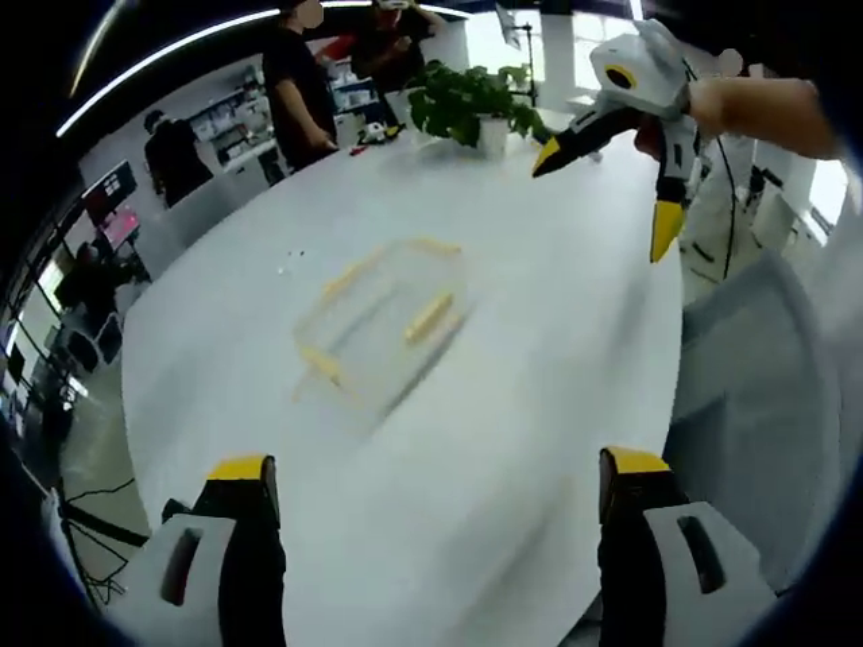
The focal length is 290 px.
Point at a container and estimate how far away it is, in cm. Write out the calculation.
Pixel: (382, 324)
Endpoints: (338, 277), (437, 358)
Size in the image = sqrt((437 - 338)**2 + (358 - 277)**2) = 128 px
Physical size ~ 13.9 cm
Distance from the camera = focal length * physical size / size in the image = 290 * 13.9 / 128 = 31.5 cm
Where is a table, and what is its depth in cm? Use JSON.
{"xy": [540, 405], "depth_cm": 25.0}
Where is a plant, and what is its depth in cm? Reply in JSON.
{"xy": [465, 97], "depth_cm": 52.7}
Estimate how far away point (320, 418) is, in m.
0.263
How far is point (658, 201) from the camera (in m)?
0.152
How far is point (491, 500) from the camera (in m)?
0.200
